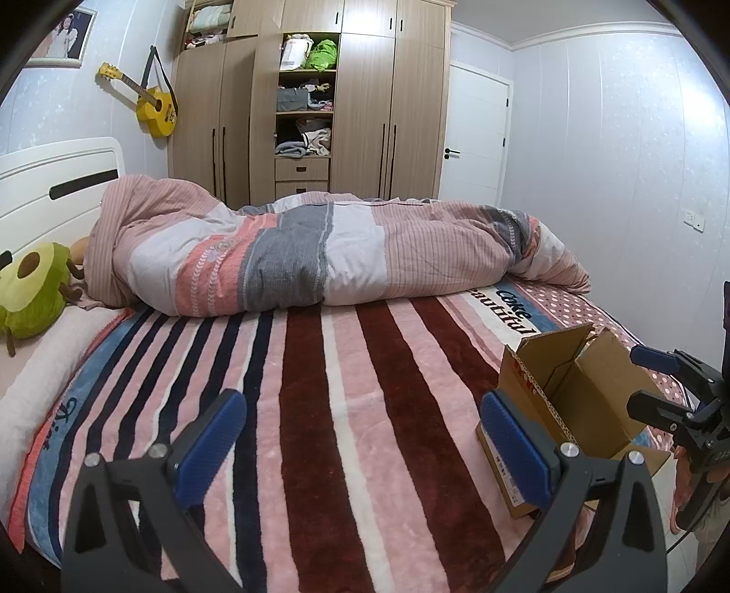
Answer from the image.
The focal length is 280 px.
Given the wooden wardrobe at column 365, row 100 and the white door at column 474, row 136, return the one closer to the camera. the wooden wardrobe
How far into the scene is the surface at column 440, row 151, counting from the camera? (Unit: meters) 1.92 meters
Is the surface at column 233, row 189 nearer than 3 meters to the camera or not? yes
Please tell me whether the surface at column 327, row 407 or the surface at column 338, row 471 is farther from the camera. the surface at column 327, row 407
Please tell me the depth of the surface at column 452, row 379 as seen from the camera. (Unit: meters) 0.43 meters
Need the closer of the surface at column 228, row 170 and the surface at column 402, row 453 to the camera. the surface at column 402, row 453
How far does the surface at column 402, row 453 sit from the surface at column 327, row 407? (Unit: meters) 0.13 meters
